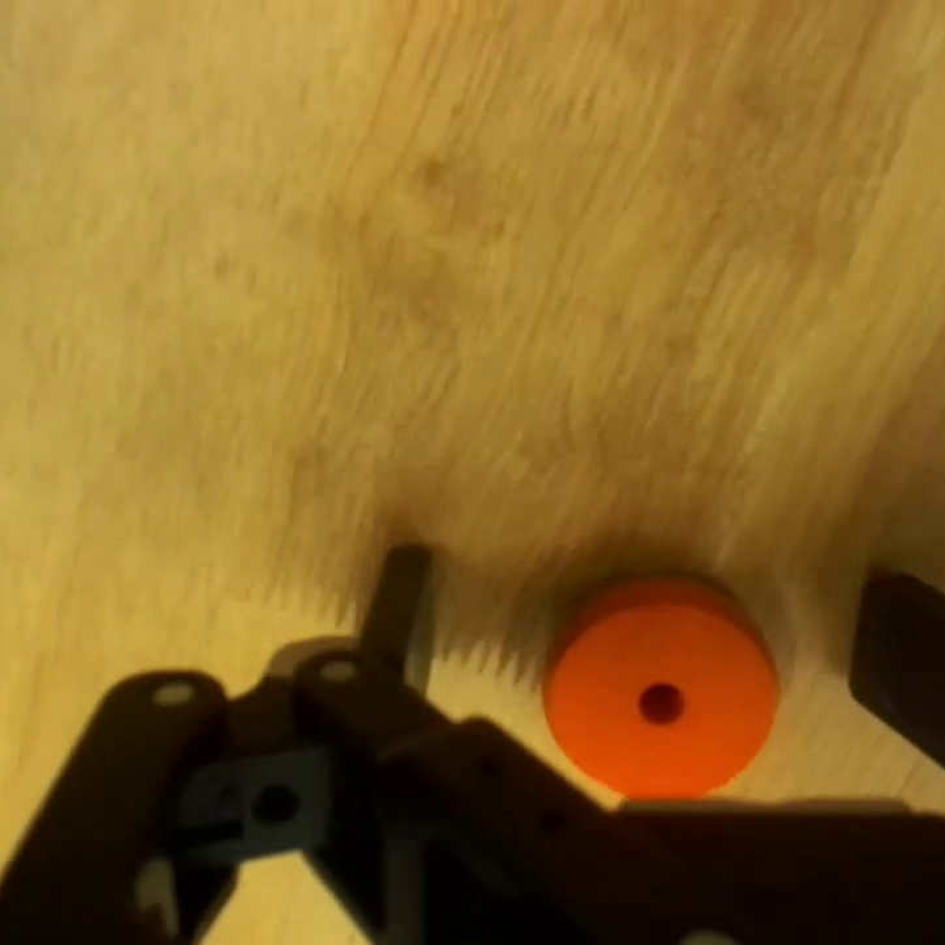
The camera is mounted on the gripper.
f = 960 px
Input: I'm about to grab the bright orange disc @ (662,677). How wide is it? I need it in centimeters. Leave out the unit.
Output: 3.4
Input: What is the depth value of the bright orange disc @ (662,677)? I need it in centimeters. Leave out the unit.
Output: 14.8
